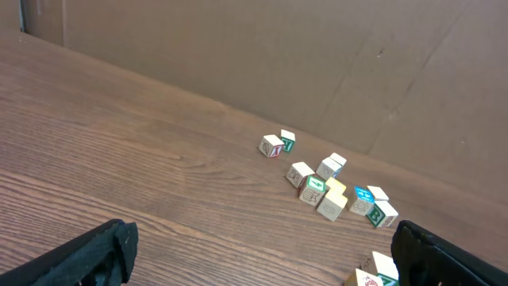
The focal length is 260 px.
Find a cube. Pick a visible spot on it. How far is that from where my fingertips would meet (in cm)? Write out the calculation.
Where the fingertips would meet: pixel (252, 235), depth ≈ 9.5 cm
Cube: pixel (271, 146), depth ≈ 46.8 cm
Ahead = object depth − fingertip depth = 46.8 − 9.5 = 37.3 cm
Right of the fingertips ≈ 3.0 cm
Down from the fingertips ≈ -2.9 cm
Distance = √(ahead² + right² + down²) = √(37.3² + 3.0² + (-2.9)²) = 37.5 cm
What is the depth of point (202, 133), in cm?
47.3
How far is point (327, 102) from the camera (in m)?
0.61
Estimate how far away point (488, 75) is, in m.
0.55
